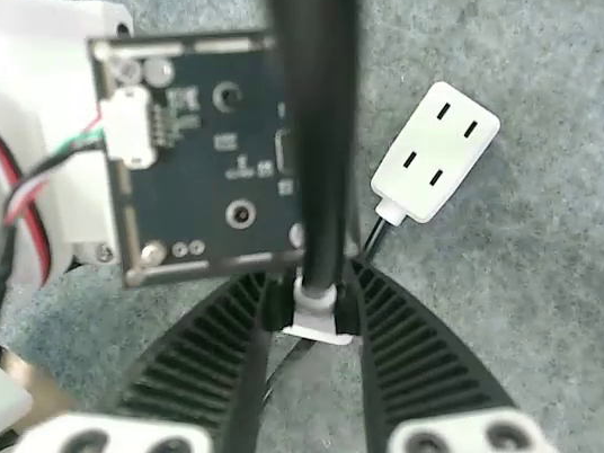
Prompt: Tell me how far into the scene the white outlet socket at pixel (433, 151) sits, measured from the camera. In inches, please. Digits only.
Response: 7.6

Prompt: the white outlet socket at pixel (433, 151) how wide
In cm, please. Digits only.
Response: 3.0

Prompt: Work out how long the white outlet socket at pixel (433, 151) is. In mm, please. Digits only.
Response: 56

